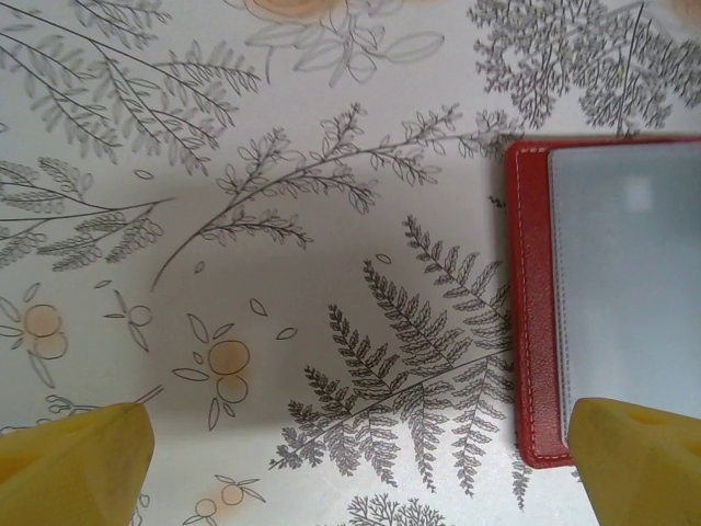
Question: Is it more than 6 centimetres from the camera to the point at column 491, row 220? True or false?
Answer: True.

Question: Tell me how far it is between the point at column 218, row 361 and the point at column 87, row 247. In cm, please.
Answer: 5.4 centimetres.

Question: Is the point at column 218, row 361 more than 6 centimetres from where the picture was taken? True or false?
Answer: True.

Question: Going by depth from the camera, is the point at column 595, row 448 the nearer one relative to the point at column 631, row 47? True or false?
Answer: True.

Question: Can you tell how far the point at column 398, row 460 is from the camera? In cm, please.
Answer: 13.8 centimetres.

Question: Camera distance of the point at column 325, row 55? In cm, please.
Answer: 13.8 centimetres.

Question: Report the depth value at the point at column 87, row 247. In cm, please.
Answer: 13.2 centimetres.

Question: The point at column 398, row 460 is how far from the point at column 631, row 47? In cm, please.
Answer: 16.0 centimetres.

